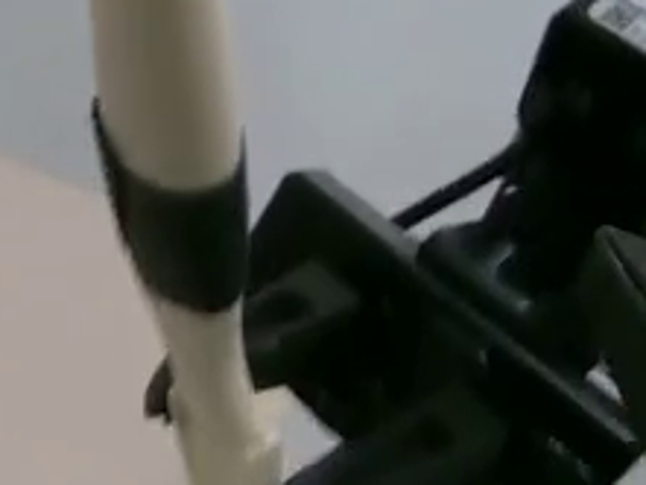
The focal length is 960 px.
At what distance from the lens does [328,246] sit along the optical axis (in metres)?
0.266

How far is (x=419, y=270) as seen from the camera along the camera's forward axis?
253mm

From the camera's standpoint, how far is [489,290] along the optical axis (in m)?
0.246

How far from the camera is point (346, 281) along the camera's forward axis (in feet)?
0.861

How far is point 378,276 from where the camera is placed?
10.21 inches

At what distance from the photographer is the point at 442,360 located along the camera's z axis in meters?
0.248

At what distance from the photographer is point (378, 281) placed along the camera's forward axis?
25.9cm

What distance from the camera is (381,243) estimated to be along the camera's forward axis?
25.9cm
